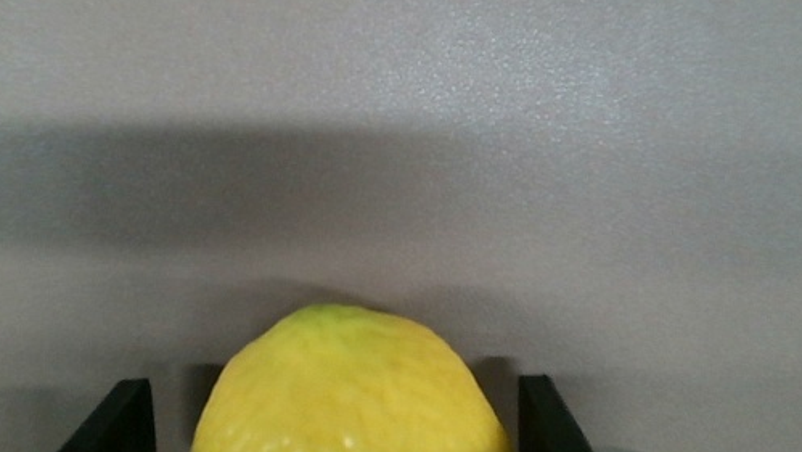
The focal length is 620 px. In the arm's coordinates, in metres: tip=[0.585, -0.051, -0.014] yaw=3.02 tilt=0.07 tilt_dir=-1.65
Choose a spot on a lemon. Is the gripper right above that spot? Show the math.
Lemon: pixel (355, 428)
Where the gripper would land: (337, 386)
Offset right in the picture ≈ 0.007 m
Offset up in the picture ≈ 0.014 m, ignoring height (the point only appears below the landing spot because of the viewpoint)
Picture right, in the arm's axes = (cos(yaw), sin(yaw)) = (cos(3.02), sin(3.02)) = (-0.993, 0.121)
Picture up, in the arm's axes = (-sin(yaw), cos(yaw)) = (-0.121, -0.993)
Move = offset right × picture right + offset up × picture up = 0.007 × (-0.993, 0.121) + 0.014 × (-0.121, -0.993) = (-0.009, -0.013) m
Target = tip + move = (0.585, -0.051) + (-0.009, -0.013) = (0.576, -0.064) m
Length of the move = √((-0.009)² + (-0.013)²) = 0.016 m
Lined up (within 0.02 m)? 0.016 < 0.02, so yes
